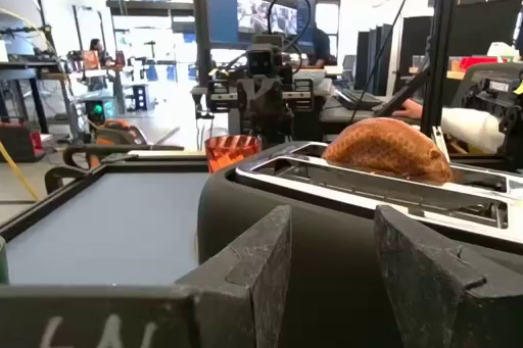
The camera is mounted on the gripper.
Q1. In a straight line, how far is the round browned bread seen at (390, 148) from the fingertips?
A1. About 120 millimetres straight-line.

